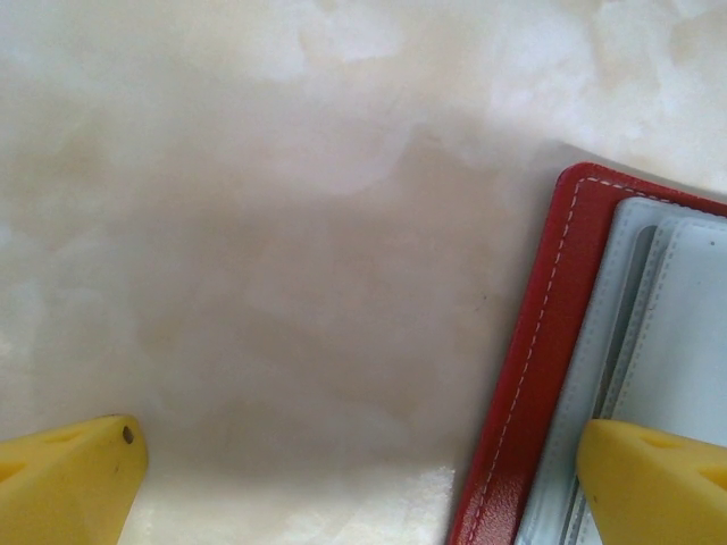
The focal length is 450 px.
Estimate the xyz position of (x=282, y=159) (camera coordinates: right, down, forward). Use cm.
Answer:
(-1.5, -2.3, 8.9)

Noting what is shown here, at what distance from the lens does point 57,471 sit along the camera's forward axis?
6.9 cm

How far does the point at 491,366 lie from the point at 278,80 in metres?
0.07

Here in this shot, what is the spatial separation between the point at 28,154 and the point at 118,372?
4.6cm

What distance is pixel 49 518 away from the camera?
6.8cm

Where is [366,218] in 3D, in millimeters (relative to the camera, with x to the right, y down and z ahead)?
(2, -12, 93)

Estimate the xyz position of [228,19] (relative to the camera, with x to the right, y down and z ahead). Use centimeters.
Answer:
(-2.4, -4.9, 8.5)

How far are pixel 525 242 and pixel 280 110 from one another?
5.8 centimetres

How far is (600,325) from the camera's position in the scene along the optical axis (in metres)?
0.09

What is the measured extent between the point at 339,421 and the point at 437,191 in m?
0.05

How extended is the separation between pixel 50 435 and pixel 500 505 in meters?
0.09

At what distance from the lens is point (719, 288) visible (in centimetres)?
8.9

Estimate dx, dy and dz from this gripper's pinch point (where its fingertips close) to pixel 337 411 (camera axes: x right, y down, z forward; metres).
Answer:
(-0.005, -0.005, 0.004)

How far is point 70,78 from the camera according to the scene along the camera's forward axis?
0.08m

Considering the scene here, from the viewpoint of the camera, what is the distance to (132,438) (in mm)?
91

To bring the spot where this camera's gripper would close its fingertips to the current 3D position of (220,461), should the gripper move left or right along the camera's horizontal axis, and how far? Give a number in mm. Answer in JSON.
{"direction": "left", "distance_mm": 30}

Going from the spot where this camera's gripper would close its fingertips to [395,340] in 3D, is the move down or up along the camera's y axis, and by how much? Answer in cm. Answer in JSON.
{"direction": "up", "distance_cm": 2.0}

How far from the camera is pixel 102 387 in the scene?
0.09m

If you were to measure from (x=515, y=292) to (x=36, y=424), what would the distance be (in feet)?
0.34

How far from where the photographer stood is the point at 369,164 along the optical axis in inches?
3.59

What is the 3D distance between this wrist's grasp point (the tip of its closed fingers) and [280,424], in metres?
0.02

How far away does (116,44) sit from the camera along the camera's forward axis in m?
0.08
